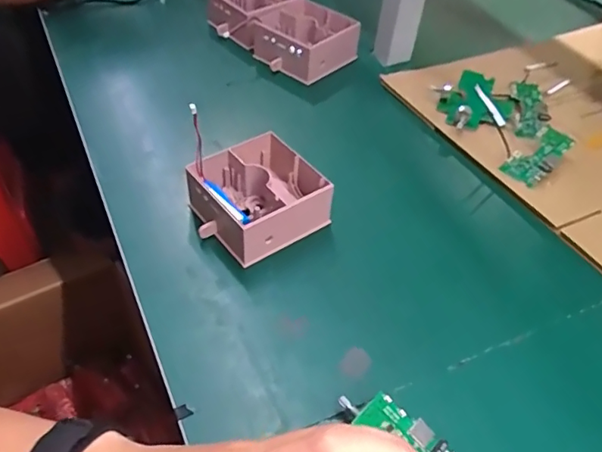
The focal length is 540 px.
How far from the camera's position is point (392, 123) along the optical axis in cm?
64.6

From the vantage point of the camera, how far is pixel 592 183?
0.58 meters

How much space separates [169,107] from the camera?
65.5 centimetres

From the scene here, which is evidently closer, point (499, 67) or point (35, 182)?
point (499, 67)

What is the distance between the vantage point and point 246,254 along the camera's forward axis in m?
0.47

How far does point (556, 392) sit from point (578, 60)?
0.54 metres

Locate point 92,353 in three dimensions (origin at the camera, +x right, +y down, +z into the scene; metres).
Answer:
(-0.401, 0.246, 1.000)

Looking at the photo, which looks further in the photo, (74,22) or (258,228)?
(74,22)

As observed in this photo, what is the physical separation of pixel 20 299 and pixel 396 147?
0.69 metres

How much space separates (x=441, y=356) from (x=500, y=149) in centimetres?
27.5

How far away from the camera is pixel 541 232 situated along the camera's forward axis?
0.53m

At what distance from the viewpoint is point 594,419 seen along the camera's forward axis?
404mm

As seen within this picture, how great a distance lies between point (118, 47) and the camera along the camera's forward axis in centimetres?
76.7

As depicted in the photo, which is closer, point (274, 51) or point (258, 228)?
point (258, 228)

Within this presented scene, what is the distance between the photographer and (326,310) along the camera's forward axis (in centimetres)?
45.3

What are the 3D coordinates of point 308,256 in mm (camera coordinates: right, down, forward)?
(6, 29, 503)

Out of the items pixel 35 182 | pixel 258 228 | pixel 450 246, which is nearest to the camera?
pixel 258 228

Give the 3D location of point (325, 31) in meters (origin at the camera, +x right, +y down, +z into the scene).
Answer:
(0.030, -0.248, 0.708)

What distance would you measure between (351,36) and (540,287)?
401mm

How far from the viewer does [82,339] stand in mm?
984

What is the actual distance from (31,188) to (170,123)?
1.05 metres

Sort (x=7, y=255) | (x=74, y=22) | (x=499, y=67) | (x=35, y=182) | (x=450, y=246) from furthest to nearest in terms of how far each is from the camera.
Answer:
1. (x=35, y=182)
2. (x=7, y=255)
3. (x=74, y=22)
4. (x=499, y=67)
5. (x=450, y=246)

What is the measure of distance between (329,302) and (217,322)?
9.6cm
